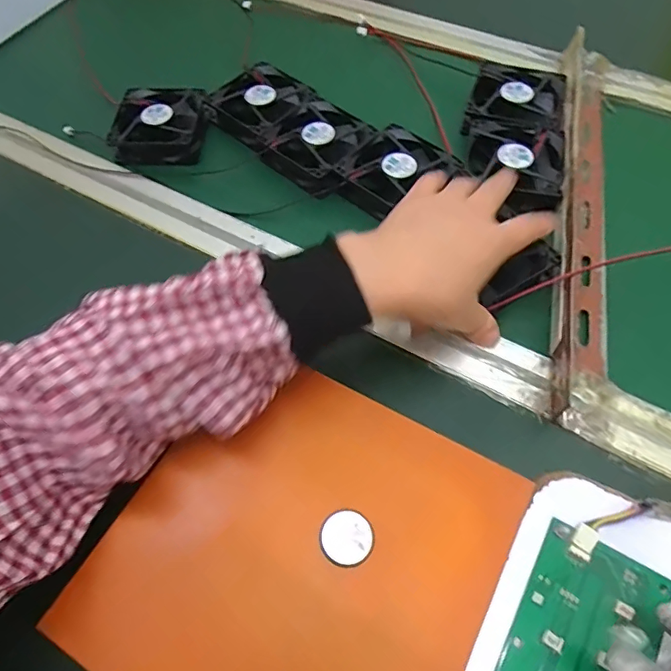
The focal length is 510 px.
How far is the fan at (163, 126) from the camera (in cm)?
48.5
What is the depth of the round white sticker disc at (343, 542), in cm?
28.2
